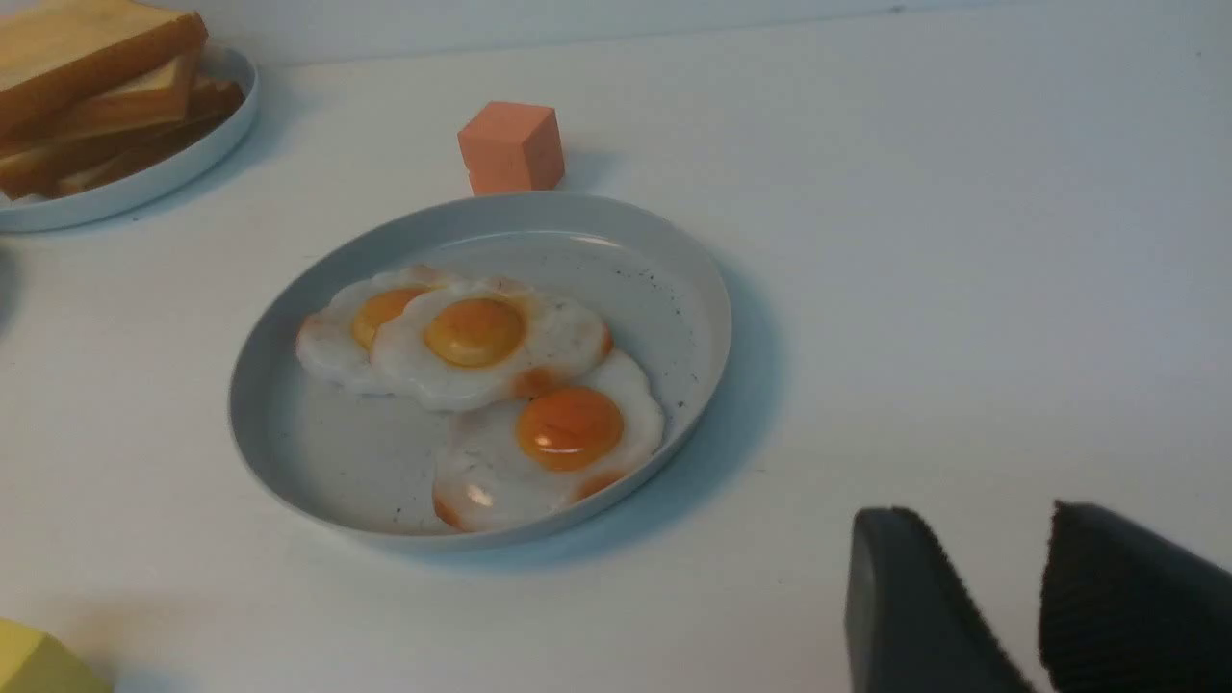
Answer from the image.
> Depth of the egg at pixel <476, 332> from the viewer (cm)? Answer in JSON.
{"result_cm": 33.9}
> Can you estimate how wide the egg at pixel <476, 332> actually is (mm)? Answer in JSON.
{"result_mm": 89}
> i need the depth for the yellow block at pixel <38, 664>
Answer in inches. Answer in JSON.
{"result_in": 9.2}
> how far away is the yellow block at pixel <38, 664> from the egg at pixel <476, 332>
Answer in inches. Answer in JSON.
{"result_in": 6.7}
